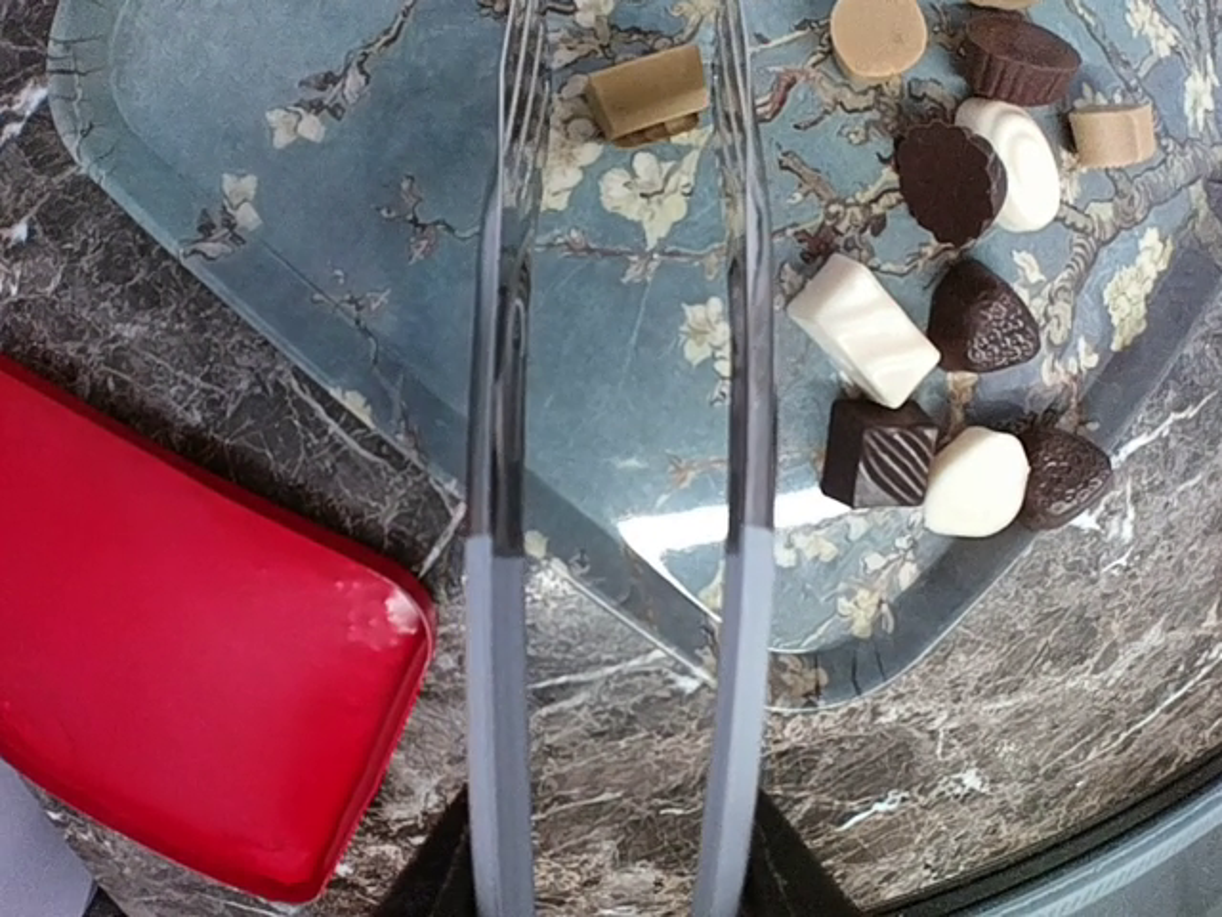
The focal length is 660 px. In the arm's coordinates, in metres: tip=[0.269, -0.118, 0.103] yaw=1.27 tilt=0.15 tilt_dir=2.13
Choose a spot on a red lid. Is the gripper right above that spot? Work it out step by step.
Red lid: pixel (172, 631)
Spot straight below the gripper: (579, 599)
Error right in the image ≈ -0.130 m
Error up in the image ≈ -0.020 m
Image right, in the arm's axes = (cos(yaw), sin(yaw)) = (cos(1.27), sin(1.27)) = (0.296, 0.955)
Image up, in the arm's axes = (-sin(yaw), cos(yaw)) = (-0.955, 0.296)
Move = error right * image right + error up * image up = -0.130 * (0.296, 0.955) + (-0.020) * (-0.955, 0.296) = (-0.019, -0.130) m
Goal = tip + move = (0.269, -0.118) + (-0.019, -0.130) = (0.250, -0.248) m
Length of the move = sqrt((-0.019)^2 + (-0.130)^2) = 0.131 m
Lined up (within 0.02 m)? 0.131 >= 0.02, so no
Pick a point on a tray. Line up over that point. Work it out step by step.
Tray: pixel (344, 230)
Spot straight below the gripper: (579, 599)
Error right in the image ≈ -0.052 m
Error up in the image ≈ 0.091 m
Image right, in the arm's axes = (cos(yaw), sin(yaw)) = (cos(1.27), sin(1.27)) = (0.296, 0.955)
Image up, in the arm's axes = (-sin(yaw), cos(yaw)) = (-0.955, 0.296)
Move = error right * image right + error up * image up = -0.052 * (0.296, 0.955) + 0.091 * (-0.955, 0.296) = (-0.102, -0.023) m
Goal = tip + move = (0.269, -0.118) + (-0.102, -0.023) = (0.167, -0.141) m
Length of the move = sqrt((-0.102)^2 + (-0.023)^2) = 0.105 m
Lined up already (within 0.02 m)? 0.105 >= 0.02, so no
